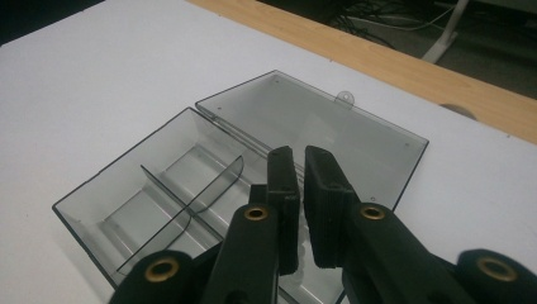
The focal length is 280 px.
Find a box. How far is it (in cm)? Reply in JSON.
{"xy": [157, 204], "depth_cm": 23.4}
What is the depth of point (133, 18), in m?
0.44
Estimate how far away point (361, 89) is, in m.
0.31
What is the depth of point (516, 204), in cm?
22.2
